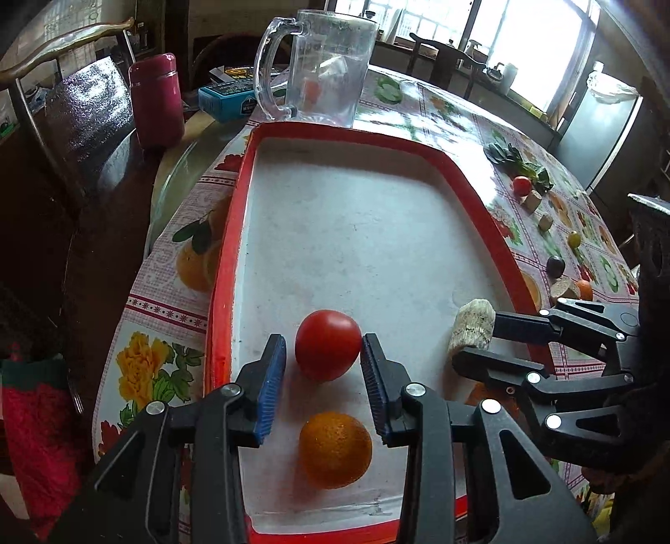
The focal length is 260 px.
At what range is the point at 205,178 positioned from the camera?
0.655 feet

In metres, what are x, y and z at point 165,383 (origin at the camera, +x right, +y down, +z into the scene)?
(-0.083, 0.058, 0.110)

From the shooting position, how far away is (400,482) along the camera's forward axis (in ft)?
0.32

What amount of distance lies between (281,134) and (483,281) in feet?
0.74

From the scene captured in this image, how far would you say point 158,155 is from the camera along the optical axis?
26.7 centimetres

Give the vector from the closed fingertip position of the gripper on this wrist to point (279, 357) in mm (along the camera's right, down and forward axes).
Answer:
(-18, 0, -27)

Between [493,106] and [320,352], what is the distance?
5.989 ft

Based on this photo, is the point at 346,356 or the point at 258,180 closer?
the point at 346,356

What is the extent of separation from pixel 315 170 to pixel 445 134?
268 millimetres

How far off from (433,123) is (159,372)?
0.46 meters

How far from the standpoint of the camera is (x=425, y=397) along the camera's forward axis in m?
0.07

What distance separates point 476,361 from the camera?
0.370 ft

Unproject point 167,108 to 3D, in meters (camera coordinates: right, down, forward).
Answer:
(-0.197, -0.212, 0.234)

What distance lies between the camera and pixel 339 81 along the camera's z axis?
0.20m

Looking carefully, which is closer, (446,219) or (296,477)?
(296,477)

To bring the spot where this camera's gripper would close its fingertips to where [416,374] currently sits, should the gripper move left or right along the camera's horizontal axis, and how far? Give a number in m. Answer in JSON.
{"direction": "right", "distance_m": 0.054}

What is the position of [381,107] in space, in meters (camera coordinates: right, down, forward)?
(0.091, -0.258, 0.331)

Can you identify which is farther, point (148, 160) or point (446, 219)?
point (148, 160)

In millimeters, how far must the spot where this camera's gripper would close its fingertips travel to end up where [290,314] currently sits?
24

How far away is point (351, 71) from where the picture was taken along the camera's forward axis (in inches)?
7.78

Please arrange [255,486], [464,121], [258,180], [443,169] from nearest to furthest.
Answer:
[255,486] < [258,180] < [443,169] < [464,121]

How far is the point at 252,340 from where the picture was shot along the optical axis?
0.428 feet

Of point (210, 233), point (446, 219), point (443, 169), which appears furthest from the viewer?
point (443, 169)

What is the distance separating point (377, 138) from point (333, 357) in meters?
0.22

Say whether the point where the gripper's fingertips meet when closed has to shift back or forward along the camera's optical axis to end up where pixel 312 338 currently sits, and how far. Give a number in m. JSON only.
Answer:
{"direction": "back", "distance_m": 0.021}

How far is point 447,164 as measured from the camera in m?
0.24

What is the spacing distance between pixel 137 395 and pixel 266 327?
0.285 ft
